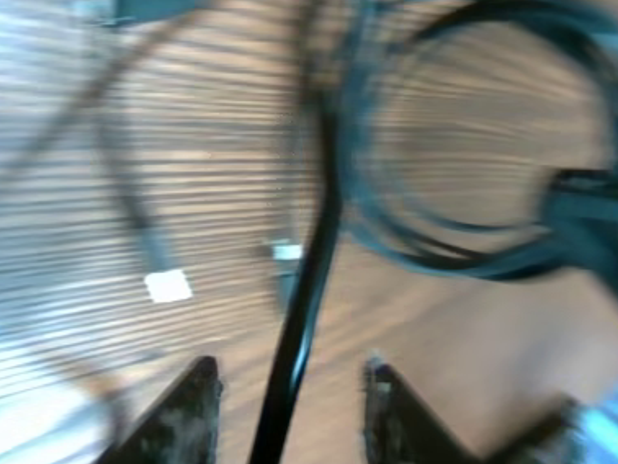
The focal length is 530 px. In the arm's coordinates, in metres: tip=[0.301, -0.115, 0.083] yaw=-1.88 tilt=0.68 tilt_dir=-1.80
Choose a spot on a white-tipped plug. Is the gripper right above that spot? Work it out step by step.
White-tipped plug: pixel (165, 281)
Spot straight below the gripper: (103, 209)
Gap right in the image ≈ 0.018 m
Gap up in the image ≈ -0.033 m
Image right, in the arm's axes = (cos(yaw), sin(yaw)) = (cos(-1.88), sin(-1.88)) = (-0.304, -0.953)
Image up, in the arm's axes = (-sin(yaw), cos(yaw)) = (0.953, -0.304)
Move = gap right × image right + gap up × image up = 0.018 × (-0.304, -0.953) + (-0.033) × (0.953, -0.304) = (-0.037, -0.007) m
Goal = tip + move = (0.301, -0.115) + (-0.037, -0.007) = (0.264, -0.122) m
Length of the move = √((-0.037)² + (-0.007)²) = 0.038 m
Lined up (within 0.02 m)? 0.038 ≥ 0.02, so no
